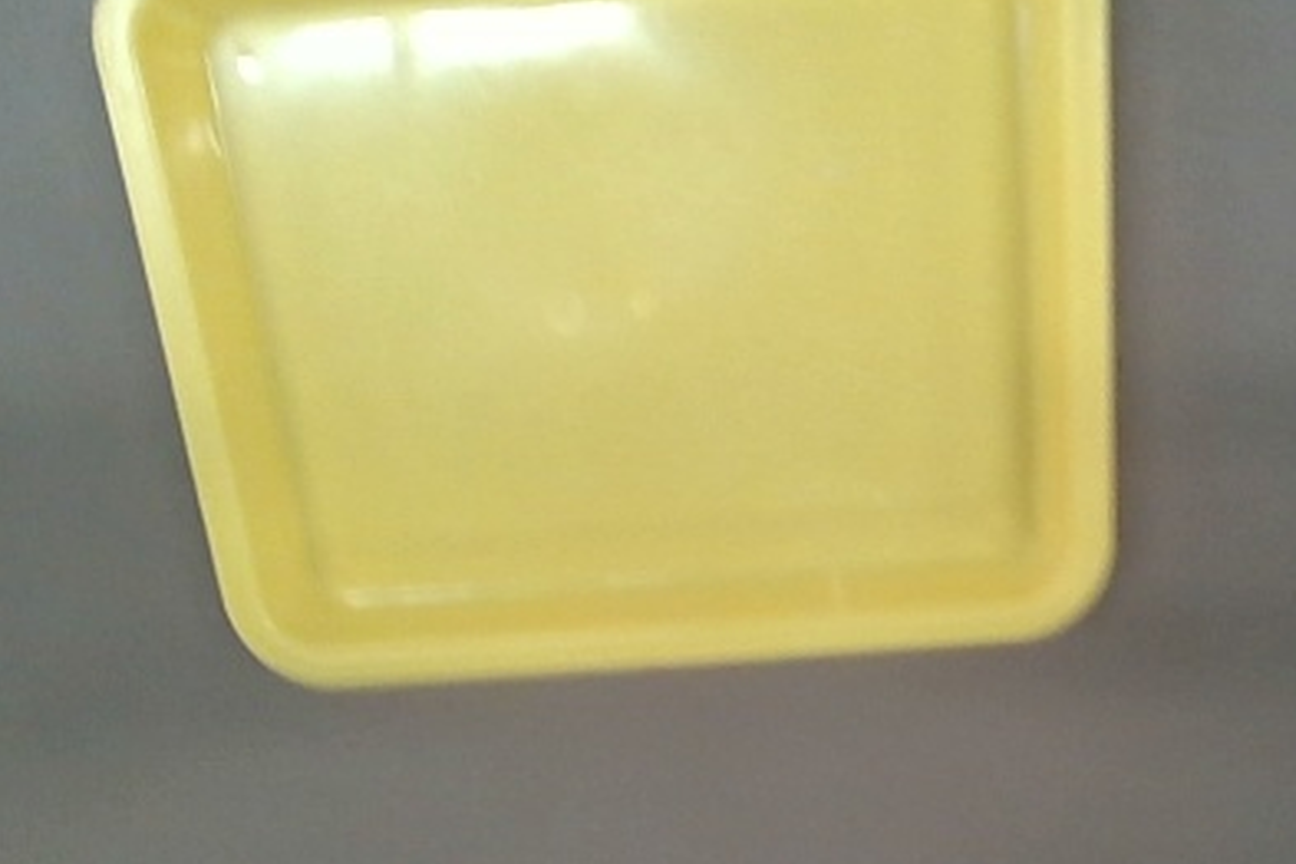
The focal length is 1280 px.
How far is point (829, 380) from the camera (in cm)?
48.0
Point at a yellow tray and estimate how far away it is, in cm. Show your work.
Location: (628, 252)
Edges: (160, 315), (1107, 242)
Size in pixels = sqrt((1107 - 160)**2 + (315 - 242)**2) = 950 px
True size ~ 33.2 cm
Distance = focal length * true size / size in pixels = 1280 * 33.2 / 950 = 44.7 cm
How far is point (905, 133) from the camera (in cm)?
45.3
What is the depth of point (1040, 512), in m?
0.493
